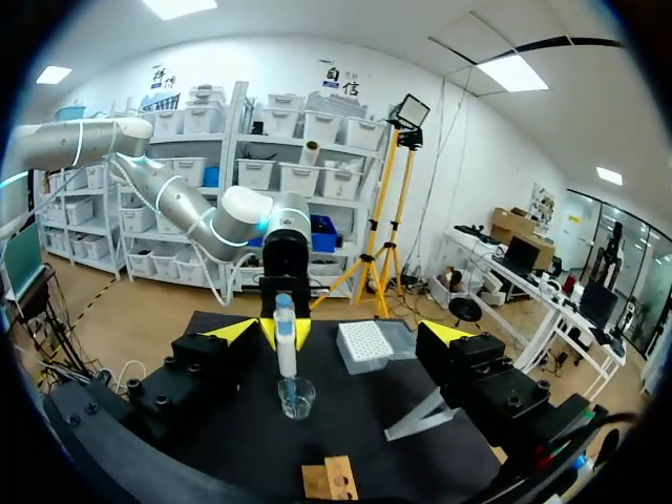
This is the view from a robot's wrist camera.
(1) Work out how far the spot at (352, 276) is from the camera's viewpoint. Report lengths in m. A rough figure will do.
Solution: approximately 2.3 m
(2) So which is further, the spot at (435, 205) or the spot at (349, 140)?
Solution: the spot at (435, 205)
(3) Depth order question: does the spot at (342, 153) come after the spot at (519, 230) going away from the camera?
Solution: no
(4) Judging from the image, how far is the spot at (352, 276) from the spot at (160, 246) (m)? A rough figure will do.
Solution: approximately 2.0 m
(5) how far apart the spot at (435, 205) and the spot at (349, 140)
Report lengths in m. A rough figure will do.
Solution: approximately 1.4 m
